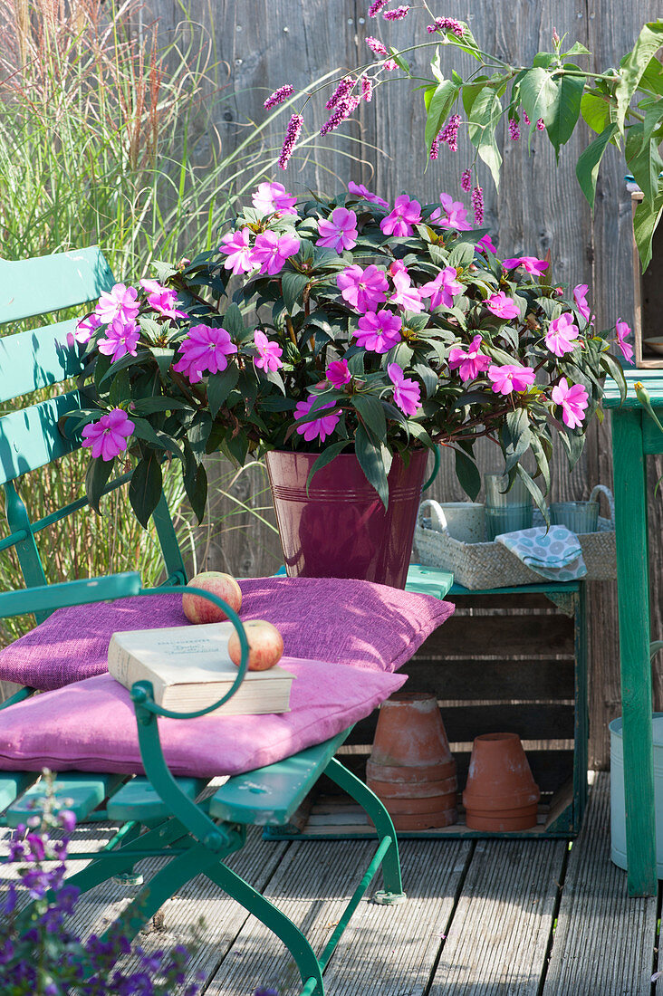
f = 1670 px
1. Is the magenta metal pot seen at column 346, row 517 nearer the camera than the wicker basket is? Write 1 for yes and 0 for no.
1
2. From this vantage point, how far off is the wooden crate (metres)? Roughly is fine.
2.8 m
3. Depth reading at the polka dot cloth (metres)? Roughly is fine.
2.6 m
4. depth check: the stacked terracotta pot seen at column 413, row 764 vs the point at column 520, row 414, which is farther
the stacked terracotta pot seen at column 413, row 764
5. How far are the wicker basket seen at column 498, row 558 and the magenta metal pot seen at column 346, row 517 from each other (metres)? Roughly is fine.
0.4 m
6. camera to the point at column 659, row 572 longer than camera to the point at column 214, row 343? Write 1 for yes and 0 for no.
1
